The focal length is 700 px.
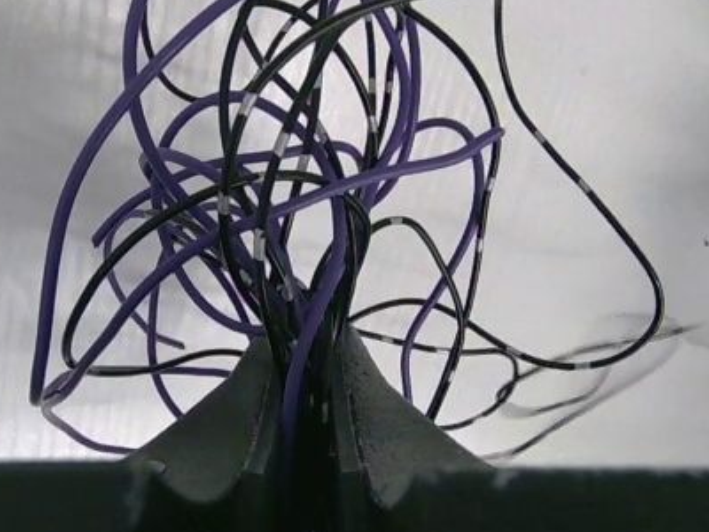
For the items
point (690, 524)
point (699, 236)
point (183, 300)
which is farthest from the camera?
point (699, 236)

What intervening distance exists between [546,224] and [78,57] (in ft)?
0.554

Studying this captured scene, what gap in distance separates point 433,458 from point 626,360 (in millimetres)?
260

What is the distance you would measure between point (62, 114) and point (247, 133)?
0.046m

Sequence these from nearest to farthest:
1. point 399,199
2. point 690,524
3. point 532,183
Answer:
point 690,524, point 399,199, point 532,183

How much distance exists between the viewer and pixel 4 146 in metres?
0.157

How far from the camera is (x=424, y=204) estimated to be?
0.224 meters

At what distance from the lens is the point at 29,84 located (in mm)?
155

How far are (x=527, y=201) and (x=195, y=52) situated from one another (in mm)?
130

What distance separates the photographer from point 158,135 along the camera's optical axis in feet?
0.567

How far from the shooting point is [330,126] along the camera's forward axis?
0.194m

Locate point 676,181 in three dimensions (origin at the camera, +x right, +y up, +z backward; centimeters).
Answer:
(12.9, 3.4, -28.4)

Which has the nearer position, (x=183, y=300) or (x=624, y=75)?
(x=183, y=300)

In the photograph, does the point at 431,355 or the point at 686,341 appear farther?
the point at 686,341

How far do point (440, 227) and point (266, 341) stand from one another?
0.116 metres

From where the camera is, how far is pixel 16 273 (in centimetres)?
16.9

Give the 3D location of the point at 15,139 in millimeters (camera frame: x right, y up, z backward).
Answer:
(-79, 30, -157)

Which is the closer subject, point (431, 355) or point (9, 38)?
point (9, 38)

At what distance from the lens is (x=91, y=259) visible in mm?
177

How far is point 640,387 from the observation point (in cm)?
32.7

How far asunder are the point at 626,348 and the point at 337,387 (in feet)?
0.783

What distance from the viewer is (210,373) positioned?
0.202m

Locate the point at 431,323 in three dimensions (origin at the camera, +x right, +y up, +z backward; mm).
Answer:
(27, -20, -245)
